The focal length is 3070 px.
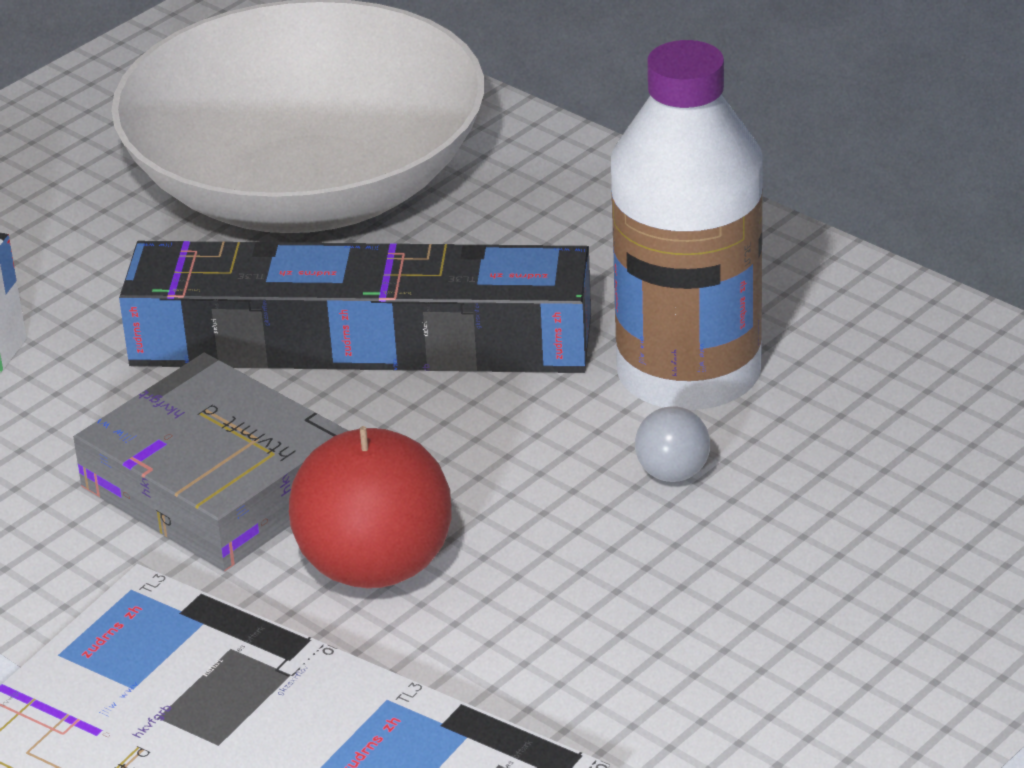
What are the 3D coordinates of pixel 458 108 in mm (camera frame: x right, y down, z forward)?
(-25, -127, 1414)

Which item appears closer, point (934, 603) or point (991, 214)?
point (934, 603)

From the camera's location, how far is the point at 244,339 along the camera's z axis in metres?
1.302

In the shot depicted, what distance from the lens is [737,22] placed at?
3.313 meters

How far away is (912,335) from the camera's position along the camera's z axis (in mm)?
1310

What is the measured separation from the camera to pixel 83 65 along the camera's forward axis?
1.518 m

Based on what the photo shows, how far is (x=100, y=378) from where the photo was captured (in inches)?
51.59

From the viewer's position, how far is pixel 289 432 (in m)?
1.230

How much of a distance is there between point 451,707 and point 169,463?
0.562 feet

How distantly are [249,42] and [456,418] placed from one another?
274 millimetres

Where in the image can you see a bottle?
(687, 238)

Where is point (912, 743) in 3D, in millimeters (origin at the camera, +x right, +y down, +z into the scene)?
(145, 130, 1112)

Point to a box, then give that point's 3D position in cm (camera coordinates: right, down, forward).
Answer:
(359,306), at (-6.4, -3.2, 128.6)

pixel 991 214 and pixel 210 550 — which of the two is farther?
pixel 991 214

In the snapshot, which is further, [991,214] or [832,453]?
[991,214]

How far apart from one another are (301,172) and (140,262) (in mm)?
136

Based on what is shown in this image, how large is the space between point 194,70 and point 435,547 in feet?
1.196

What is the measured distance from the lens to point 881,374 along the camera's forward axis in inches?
50.74

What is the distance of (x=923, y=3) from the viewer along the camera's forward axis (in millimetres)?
3327
